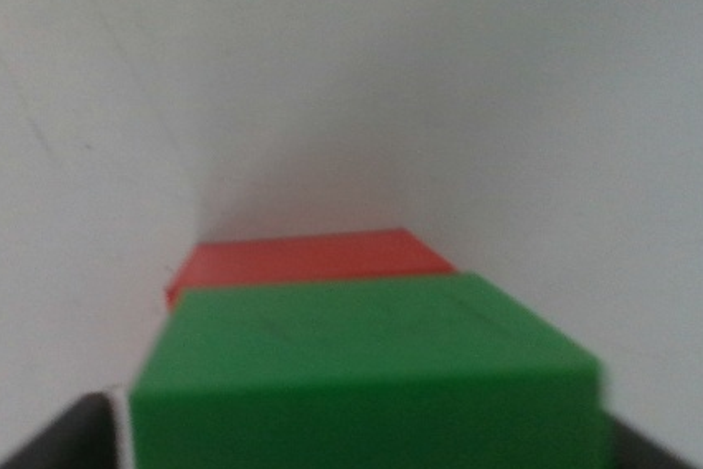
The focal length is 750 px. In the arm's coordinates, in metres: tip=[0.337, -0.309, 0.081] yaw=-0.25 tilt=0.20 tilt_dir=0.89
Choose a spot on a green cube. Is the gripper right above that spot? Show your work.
Green cube: pixel (367, 412)
Spot straight below the gripper: (322, 442)
Gap right in the picture ≈ 0.005 m
Gap up in the picture ≈ 0.013 m
Picture right, in the arm's axes = (cos(yaw), sin(yaw)) = (cos(-0.25), sin(-0.25)) = (0.969, -0.247)
Picture up, in the arm's axes = (-sin(yaw), cos(yaw)) = (0.247, 0.969)
Move = gap right * picture right + gap up * picture up = 0.005 * (0.969, -0.247) + 0.013 * (0.247, 0.969) = (0.008, 0.011) m
Target = tip + move = (0.337, -0.309) + (0.008, 0.011) = (0.345, -0.298) m
Distance to move = sqrt(0.008^2 + 0.011^2) = 0.014 m
Lined up (within 0.02 m)? 0.014 < 0.02, so yes
